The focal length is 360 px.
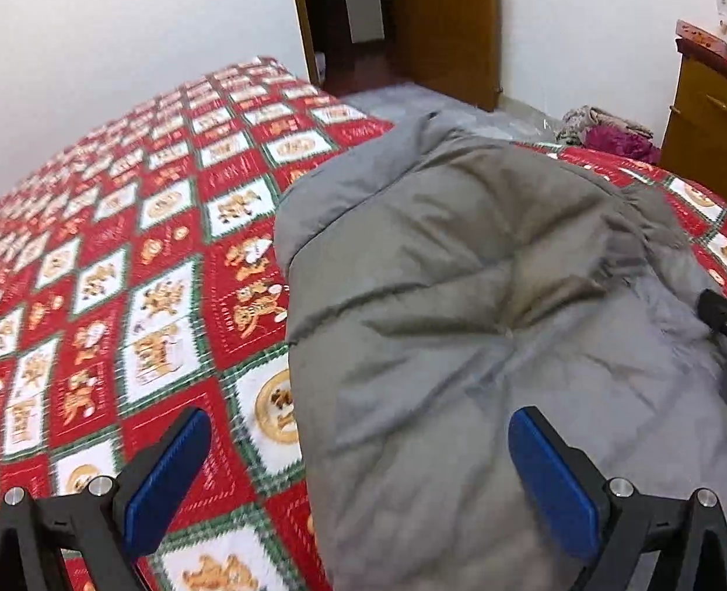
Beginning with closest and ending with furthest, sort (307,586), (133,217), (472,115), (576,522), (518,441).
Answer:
(576,522) → (518,441) → (307,586) → (133,217) → (472,115)

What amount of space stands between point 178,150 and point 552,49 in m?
1.76

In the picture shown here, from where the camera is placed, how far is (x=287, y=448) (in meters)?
0.20

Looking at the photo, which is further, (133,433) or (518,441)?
(133,433)

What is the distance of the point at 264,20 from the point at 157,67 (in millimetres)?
646

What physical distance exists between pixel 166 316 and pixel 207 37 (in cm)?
196.9

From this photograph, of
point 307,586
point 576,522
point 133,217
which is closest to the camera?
point 576,522

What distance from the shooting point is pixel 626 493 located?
0.06m

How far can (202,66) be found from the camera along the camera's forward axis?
155.6 cm

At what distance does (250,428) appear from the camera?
210mm

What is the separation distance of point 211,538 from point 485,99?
2302 mm

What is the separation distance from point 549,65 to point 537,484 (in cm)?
198.6

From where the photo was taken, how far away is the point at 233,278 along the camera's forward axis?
0.987 ft

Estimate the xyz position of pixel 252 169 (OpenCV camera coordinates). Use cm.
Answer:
(-14.0, -16.2, 42.5)

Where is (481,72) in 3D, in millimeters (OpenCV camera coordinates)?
(695, -1319, 1749)

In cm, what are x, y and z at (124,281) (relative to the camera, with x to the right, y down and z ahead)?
(-25.5, -1.7, 32.4)

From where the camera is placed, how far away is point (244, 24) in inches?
59.12

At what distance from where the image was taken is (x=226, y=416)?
217 mm

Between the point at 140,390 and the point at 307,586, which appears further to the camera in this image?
the point at 140,390

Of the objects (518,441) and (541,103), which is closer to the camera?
(518,441)

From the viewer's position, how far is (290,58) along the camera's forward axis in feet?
5.82

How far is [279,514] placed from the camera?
0.565 ft

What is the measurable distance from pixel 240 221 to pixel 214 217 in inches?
1.56
